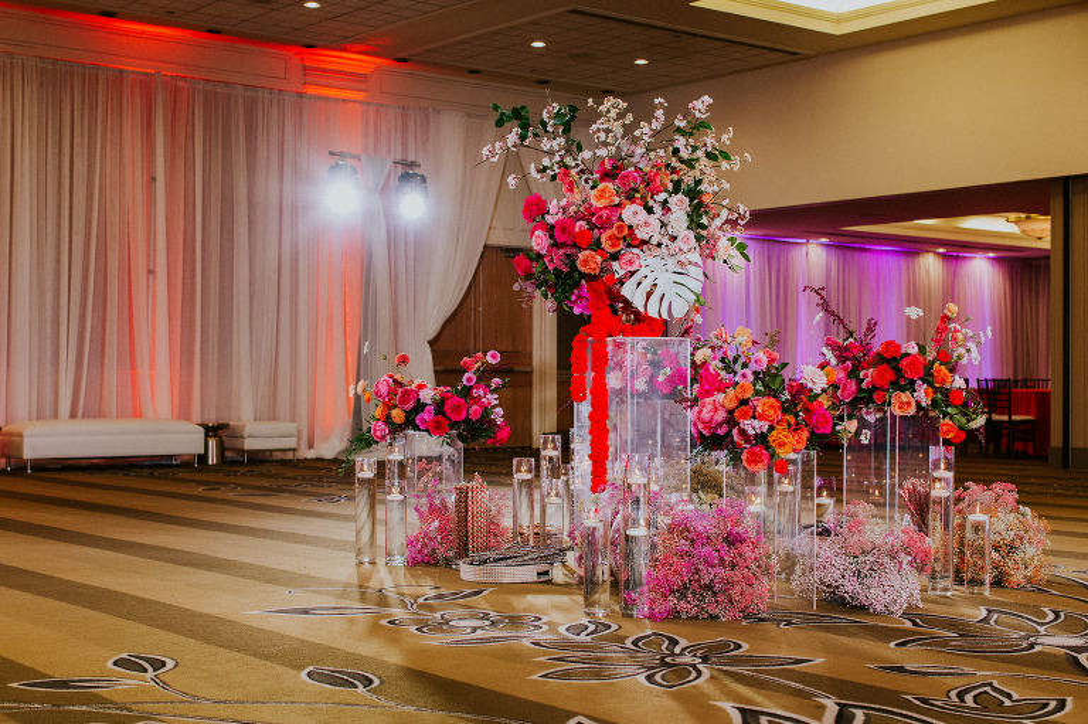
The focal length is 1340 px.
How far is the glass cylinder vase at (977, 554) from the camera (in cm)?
553.9
